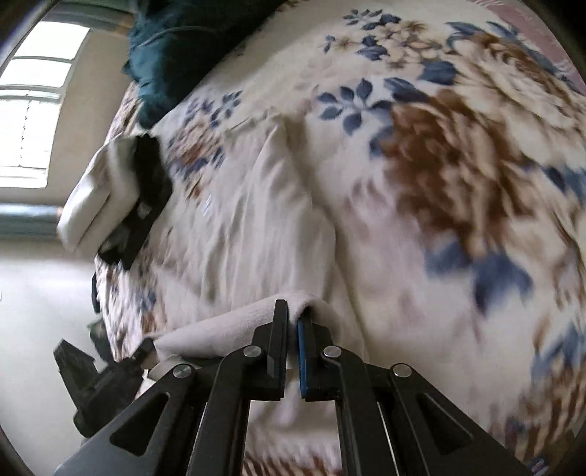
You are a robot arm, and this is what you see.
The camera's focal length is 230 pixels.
Measured from the camera, the closer of the spot at 421,239 and the spot at 146,111 is the spot at 421,239.
From where the picture was taken, the spot at 467,254 is about 14.1 centimeters away.
The depth of the spot at 469,196 is 14.0 centimeters.
Out of the spot at 255,313 and the spot at 423,172, the one further from the camera is the spot at 423,172.
